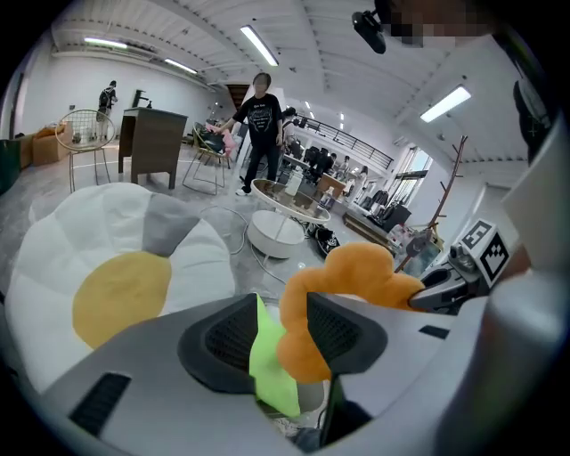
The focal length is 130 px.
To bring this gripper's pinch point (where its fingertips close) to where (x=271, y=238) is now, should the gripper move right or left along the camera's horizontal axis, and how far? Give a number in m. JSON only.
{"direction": "left", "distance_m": 0.072}

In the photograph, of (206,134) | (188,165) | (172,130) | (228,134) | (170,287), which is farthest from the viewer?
(228,134)

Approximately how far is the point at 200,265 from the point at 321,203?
88.4 centimetres

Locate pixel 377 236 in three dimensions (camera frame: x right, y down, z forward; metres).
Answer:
(2.204, 0.156, 2.695)

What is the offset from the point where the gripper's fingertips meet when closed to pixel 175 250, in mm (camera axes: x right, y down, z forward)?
(-456, 36, 375)

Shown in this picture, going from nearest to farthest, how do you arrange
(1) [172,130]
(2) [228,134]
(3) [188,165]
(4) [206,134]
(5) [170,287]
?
(5) [170,287] < (1) [172,130] < (4) [206,134] < (3) [188,165] < (2) [228,134]

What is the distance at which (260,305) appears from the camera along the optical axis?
1.312 feet

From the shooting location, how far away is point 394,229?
263.4 centimetres

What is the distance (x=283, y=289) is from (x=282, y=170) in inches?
133.54

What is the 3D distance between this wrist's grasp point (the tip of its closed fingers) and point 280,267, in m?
0.873

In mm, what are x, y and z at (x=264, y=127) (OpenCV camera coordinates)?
(-198, -1199, 1349)

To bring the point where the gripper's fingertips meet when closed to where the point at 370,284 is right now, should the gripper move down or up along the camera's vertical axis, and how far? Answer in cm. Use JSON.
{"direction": "down", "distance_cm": 4.2}

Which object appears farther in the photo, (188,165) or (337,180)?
(337,180)

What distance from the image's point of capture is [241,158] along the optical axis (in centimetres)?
373.2

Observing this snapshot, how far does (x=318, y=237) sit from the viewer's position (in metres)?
1.413

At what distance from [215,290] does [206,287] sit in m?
0.035

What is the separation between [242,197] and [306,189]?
84.07 inches

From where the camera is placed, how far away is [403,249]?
7.434 ft

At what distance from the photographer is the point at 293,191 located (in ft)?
3.054

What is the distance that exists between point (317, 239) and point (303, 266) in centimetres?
42.1

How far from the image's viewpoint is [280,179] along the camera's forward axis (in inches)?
141.23

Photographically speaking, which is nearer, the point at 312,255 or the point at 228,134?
the point at 312,255

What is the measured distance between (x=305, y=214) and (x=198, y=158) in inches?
125.42

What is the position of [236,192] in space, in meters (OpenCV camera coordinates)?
(-0.619, -0.514, 1.782)

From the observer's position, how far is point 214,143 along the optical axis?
127.4cm

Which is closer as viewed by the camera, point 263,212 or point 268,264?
point 268,264

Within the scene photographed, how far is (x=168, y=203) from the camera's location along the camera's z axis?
1.718 feet
